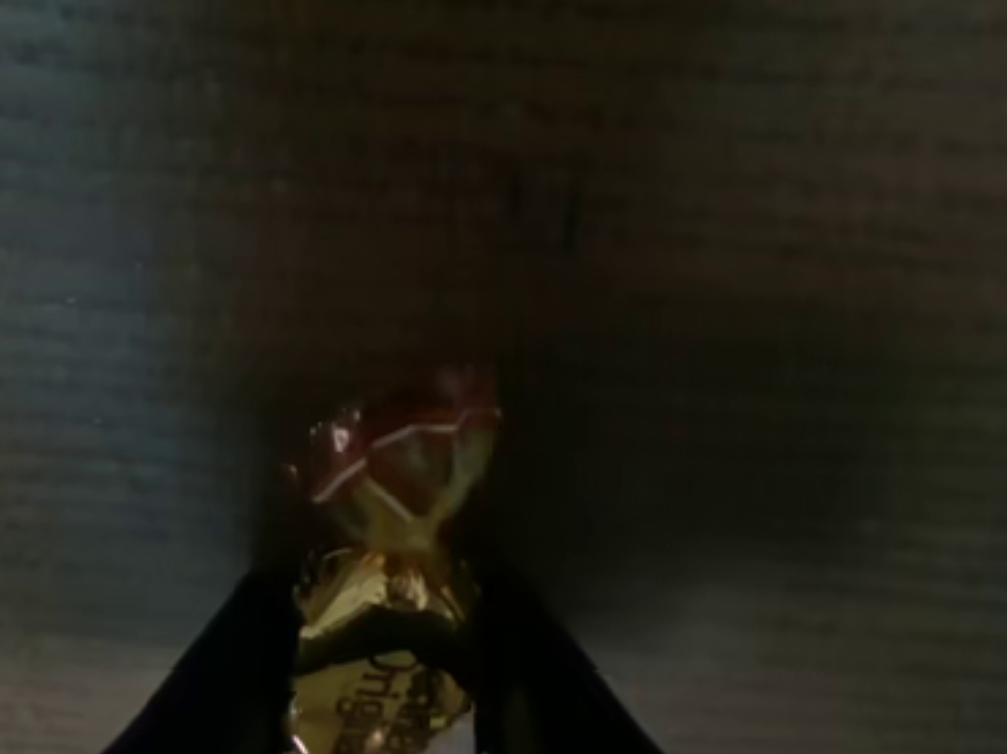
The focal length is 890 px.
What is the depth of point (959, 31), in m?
0.071
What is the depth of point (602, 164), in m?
0.076
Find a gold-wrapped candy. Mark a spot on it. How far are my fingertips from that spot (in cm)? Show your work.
Where the fingertips would meet: at (406, 571), depth ≈ 9.9 cm
Gold-wrapped candy: at (393, 469), depth ≈ 8.0 cm
Ahead = object depth − fingertip depth = 8.0 − 9.9 = -1.9 cm
Right of the fingertips ≈ -0.1 cm
Down from the fingertips ≈ -1.5 cm
Total distance = √(ahead² + right² + down²) = √((-1.9)² + (-0.1)² + (-1.5)²) = 2.4 cm
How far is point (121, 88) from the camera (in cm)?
7.4
